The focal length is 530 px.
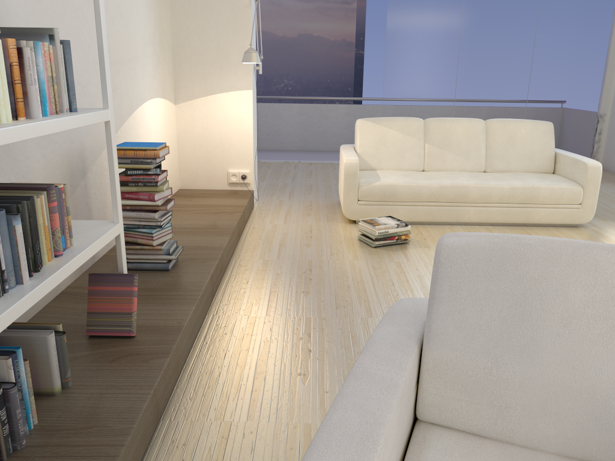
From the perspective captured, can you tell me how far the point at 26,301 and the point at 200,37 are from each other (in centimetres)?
373

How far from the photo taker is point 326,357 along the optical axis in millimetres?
2426

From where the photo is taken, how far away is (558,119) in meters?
7.42

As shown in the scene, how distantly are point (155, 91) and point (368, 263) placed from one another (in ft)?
7.20

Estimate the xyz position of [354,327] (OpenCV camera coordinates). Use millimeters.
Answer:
(240, 495, 2716)

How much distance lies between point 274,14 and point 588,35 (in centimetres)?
712

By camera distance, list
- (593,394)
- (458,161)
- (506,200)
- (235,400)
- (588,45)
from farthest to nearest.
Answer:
1. (588,45)
2. (458,161)
3. (506,200)
4. (235,400)
5. (593,394)

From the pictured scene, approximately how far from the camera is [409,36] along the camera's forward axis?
7128 millimetres

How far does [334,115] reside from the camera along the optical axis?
27.9 feet

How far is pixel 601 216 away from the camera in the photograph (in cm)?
497

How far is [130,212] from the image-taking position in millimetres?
2899

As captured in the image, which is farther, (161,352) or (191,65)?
(191,65)

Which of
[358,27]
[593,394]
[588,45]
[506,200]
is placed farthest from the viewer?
[358,27]

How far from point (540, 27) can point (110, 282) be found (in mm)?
6876

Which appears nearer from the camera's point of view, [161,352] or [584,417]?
[584,417]

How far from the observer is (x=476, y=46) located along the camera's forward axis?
7.15 m

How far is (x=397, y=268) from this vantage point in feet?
11.6

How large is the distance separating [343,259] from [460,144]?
1.98 m

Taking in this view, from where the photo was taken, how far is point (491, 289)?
1305 millimetres

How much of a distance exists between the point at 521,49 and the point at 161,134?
17.0 ft

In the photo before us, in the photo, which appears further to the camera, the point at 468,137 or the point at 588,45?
the point at 588,45

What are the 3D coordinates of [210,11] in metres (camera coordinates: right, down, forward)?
(-0.84, -1.91, 4.64)

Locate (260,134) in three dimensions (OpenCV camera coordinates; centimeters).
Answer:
(-76, -155, 860)
